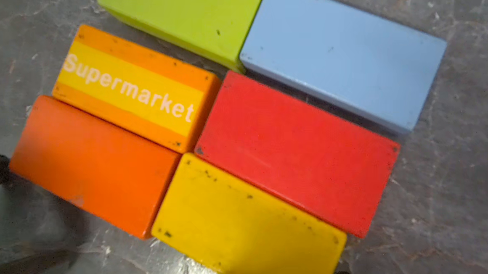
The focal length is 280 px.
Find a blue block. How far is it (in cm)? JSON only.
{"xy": [348, 56], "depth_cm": 9.0}
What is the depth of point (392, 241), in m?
0.10
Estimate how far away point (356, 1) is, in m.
0.11
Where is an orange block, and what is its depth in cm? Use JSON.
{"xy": [92, 163], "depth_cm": 10.1}
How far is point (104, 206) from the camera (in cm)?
9.8
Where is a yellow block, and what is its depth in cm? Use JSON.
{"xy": [227, 224], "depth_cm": 9.1}
